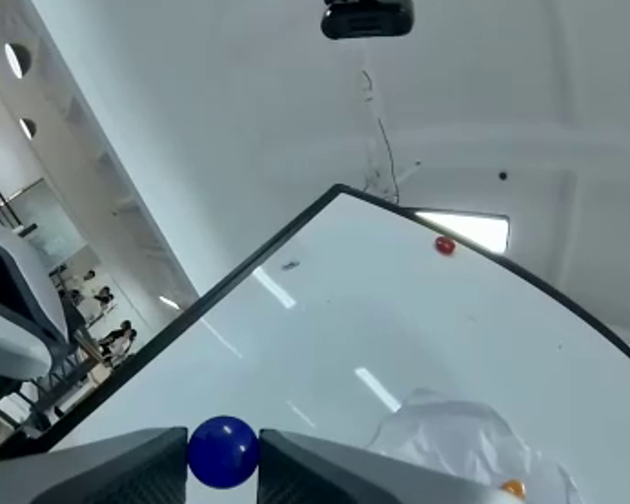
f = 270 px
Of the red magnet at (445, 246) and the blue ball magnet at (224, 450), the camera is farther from the red magnet.
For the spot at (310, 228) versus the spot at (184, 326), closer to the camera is the spot at (184, 326).
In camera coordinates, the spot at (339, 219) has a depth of 44.0 cm.
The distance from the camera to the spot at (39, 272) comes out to 10.3 cm.
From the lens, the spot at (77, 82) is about 165.0 cm away.
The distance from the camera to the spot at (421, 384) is 25.9 cm.
